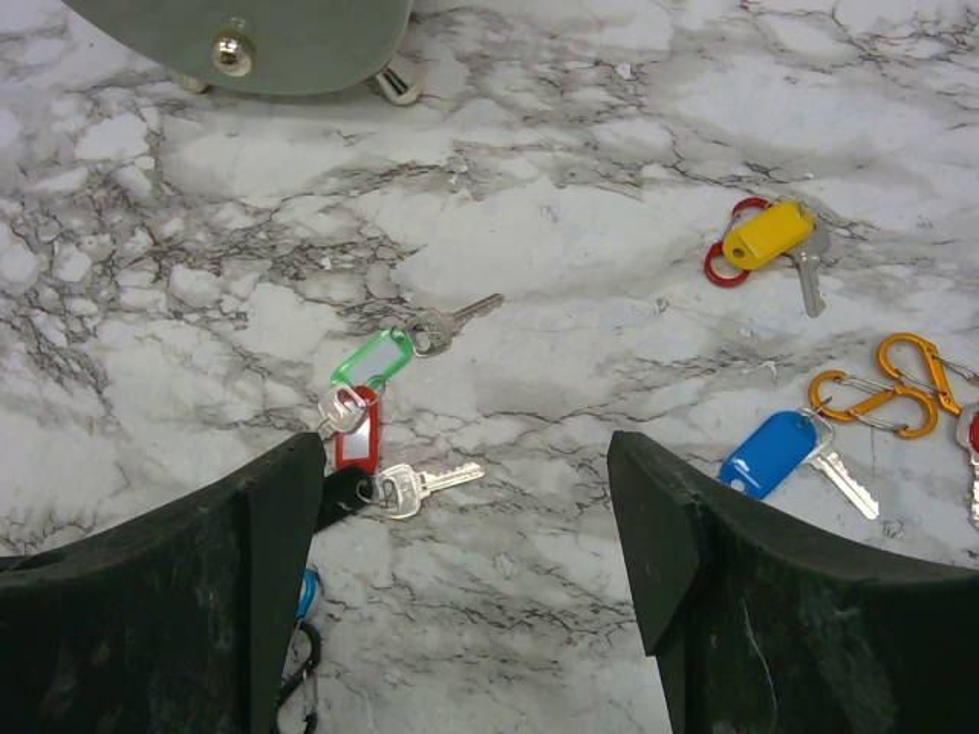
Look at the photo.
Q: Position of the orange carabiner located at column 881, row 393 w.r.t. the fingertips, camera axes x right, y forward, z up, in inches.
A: (7.0, 4.4, 0.3)
